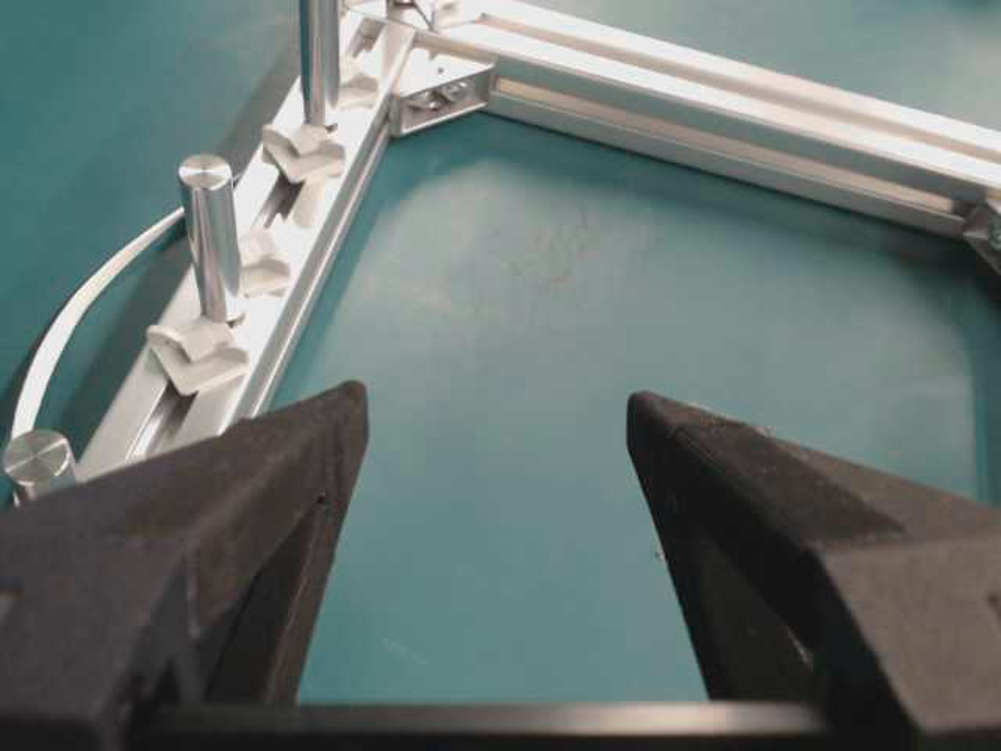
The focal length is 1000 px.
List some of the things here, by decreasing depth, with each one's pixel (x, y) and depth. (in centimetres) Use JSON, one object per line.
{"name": "aluminum profile frame", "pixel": [599, 83], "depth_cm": 34.9}
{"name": "white plastic holder", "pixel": [360, 88], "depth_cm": 32.2}
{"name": "white plastic holder", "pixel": [304, 152], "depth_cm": 29.9}
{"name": "silver metal rod", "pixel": [315, 28], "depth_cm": 28.2}
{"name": "white plastic holder", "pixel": [265, 271], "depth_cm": 27.5}
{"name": "white cable", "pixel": [36, 380], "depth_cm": 27.1}
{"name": "white plastic holder", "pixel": [202, 354], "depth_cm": 25.4}
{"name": "silver metal rod", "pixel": [205, 182], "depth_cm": 22.7}
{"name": "silver metal rod", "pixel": [38, 463], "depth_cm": 18.4}

